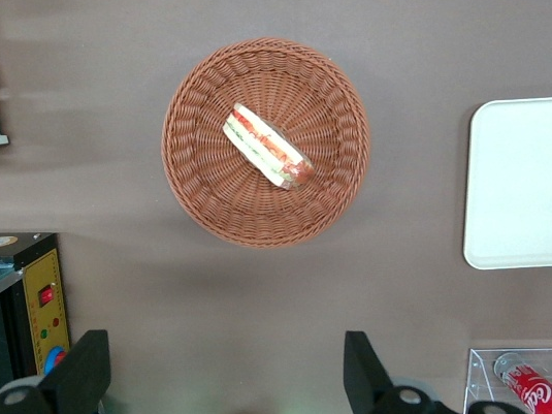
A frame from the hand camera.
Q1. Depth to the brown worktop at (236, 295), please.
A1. around 67.4 cm

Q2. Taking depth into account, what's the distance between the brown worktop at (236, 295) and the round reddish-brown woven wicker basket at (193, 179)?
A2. around 21.3 cm

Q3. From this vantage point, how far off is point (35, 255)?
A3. around 58.0 cm

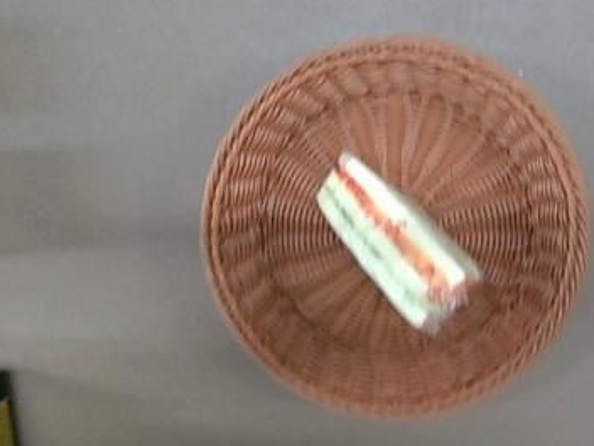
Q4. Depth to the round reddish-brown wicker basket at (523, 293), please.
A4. around 50.9 cm

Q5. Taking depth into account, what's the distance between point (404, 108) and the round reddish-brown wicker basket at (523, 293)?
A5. around 17.6 cm

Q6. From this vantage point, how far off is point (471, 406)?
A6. around 56.3 cm

